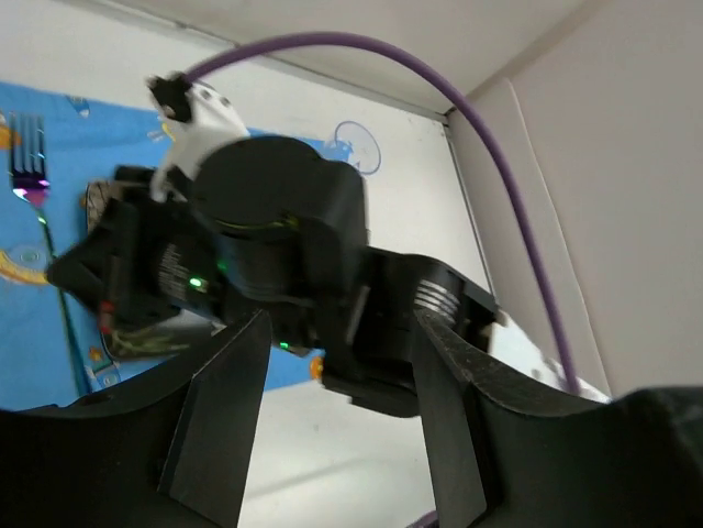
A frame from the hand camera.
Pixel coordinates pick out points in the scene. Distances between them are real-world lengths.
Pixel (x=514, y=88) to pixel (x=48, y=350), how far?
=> 0.912m
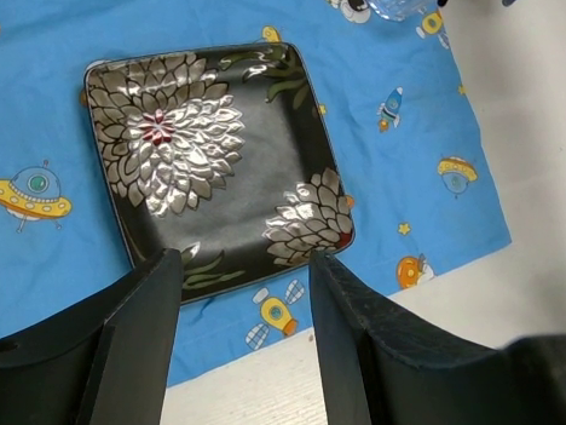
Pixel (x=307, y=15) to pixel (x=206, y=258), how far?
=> 0.258m
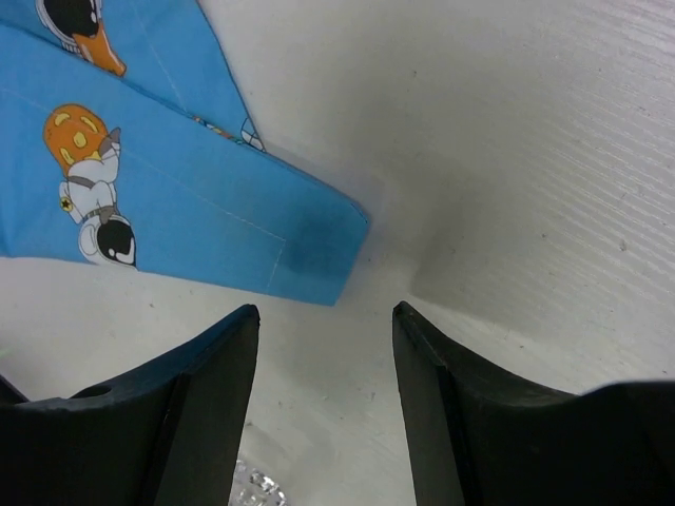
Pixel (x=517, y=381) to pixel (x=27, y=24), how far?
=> 0.254m
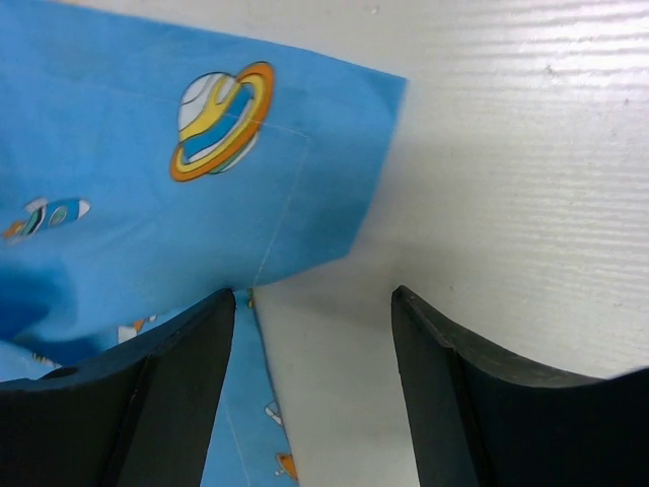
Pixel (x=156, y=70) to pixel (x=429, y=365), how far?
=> 0.143m
